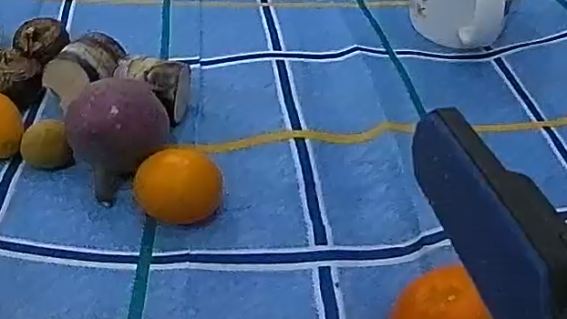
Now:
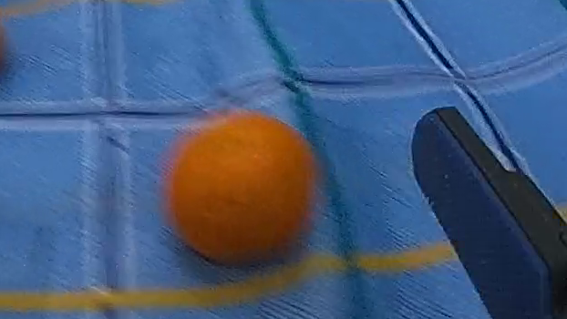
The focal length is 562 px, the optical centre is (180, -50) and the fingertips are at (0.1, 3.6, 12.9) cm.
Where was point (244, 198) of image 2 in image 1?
out of view
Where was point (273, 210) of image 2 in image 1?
out of view
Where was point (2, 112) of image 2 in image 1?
[230, 256]
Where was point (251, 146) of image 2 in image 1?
[461, 292]
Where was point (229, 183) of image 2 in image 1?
out of view
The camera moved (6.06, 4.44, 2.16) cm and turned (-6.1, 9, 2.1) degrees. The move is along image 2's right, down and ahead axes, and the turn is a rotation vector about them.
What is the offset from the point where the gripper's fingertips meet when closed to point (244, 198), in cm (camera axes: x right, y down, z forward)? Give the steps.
Match in image 1: out of view, so can't triangulate
Depth ≈ 14.4 cm
Right of the camera ≈ 1.8 cm
Down from the camera ≈ 6.9 cm
Offset = (right, down, depth) − fingertips = (1.8, 6.9, 14.4) − (0.1, 3.6, 12.9) = (1.7, 3.3, 1.5) cm
Would the fingertips close on that exact spot? no
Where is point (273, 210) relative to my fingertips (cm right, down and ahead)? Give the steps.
Match in image 1: out of view, so can't triangulate
Depth ≈ 14.4 cm
Right of the camera ≈ 2.6 cm
Down from the camera ≈ 7.3 cm
Offset = (right, down, depth) − fingertips = (2.6, 7.3, 14.4) − (0.1, 3.6, 12.9) = (2.5, 3.7, 1.5) cm
Would the fingertips close on that exact spot? no
